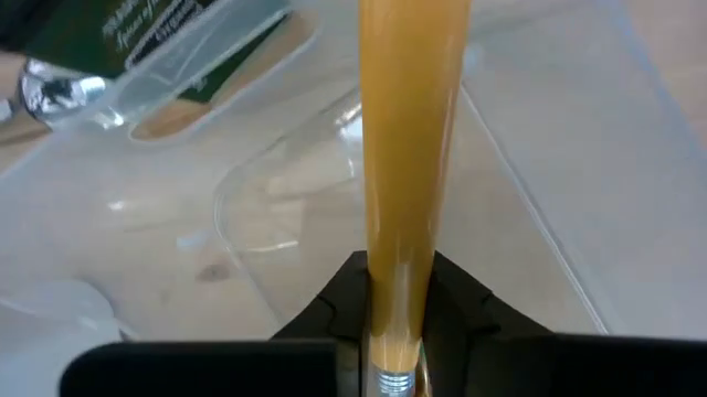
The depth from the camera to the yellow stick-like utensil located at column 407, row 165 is 7.1 cm.
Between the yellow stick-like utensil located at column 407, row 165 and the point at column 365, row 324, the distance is 3.3 cm.
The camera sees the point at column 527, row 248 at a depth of 14.2 cm.
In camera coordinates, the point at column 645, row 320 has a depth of 13.9 cm.
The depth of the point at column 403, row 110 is 6.6 cm.
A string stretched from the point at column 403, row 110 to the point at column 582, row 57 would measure 10.6 cm.
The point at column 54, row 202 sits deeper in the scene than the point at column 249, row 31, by 3.0 cm.
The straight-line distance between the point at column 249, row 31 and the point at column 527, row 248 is 14.2 cm.
